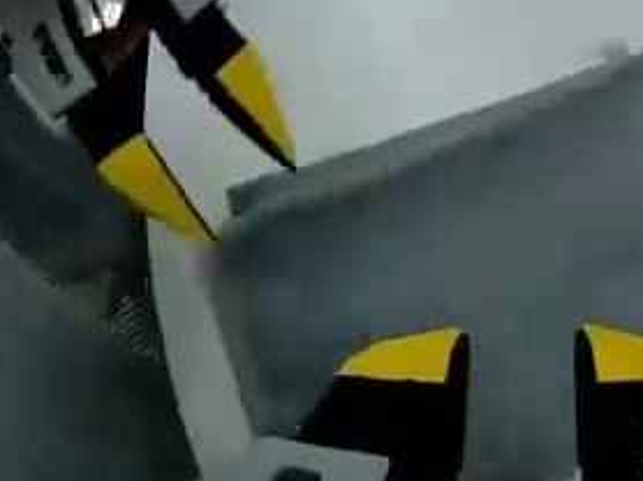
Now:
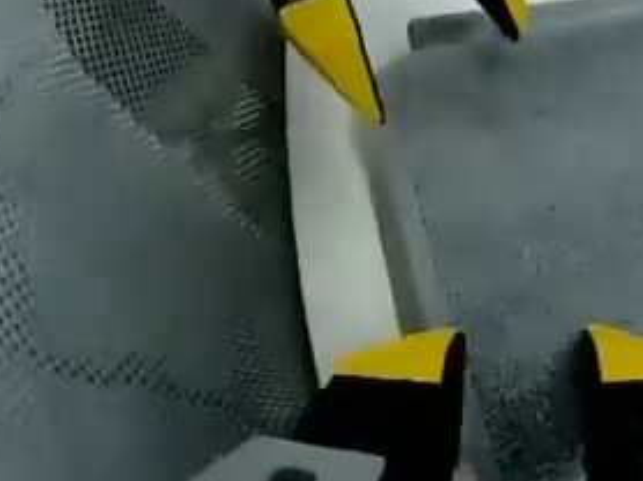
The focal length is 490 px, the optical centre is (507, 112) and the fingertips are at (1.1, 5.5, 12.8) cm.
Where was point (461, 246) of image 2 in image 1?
[281, 376]
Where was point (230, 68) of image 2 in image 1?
[98, 230]
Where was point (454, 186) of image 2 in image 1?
[285, 329]
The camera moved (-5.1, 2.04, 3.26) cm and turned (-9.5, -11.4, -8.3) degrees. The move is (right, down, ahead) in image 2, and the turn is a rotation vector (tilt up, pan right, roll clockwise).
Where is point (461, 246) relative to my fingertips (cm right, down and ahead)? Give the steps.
Match in image 1: (281, 376)
Lens distortion: too large to triangulate
Estimated depth ≈ 15.4 cm
Right of the camera = (x − centre x) × depth / focal length = (461 − 507) × 15.4 / 490 = -1.4 cm
Down from the camera = (y − centre y) × depth / focal length = (246 − 112) × 15.4 / 490 = 4.2 cm
From the fingertips = (right, down, depth) − fingertips = (-1.4, 4.2, 15.4) − (1.1, 5.5, 12.8) = (-2.5, -1.3, 2.6) cm
Between the fingers? no
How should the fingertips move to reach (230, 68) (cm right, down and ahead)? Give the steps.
Match in image 1: (98, 230)
Lens distortion: too large to triangulate
Estimated depth ≈ 19.6 cm
Right of the camera ≈ -12.6 cm
Down from the camera ≈ -2.0 cm
From the fingertips = (right, down, depth) − fingertips = (-12.6, -2.0, 19.6) − (1.1, 5.5, 12.8) = (-13.7, -7.5, 6.8) cm
Between the fingers? no
